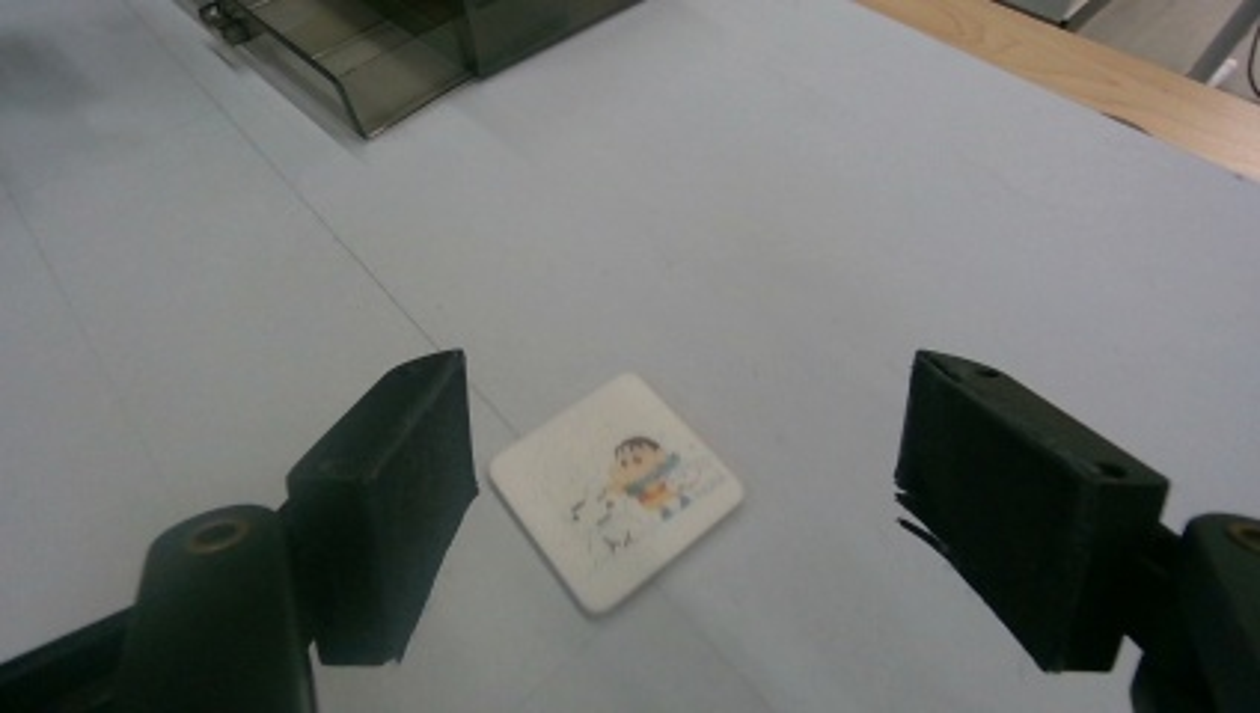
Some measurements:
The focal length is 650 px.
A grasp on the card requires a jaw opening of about 5.6 cm.
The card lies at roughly 19.1 cm from the camera.
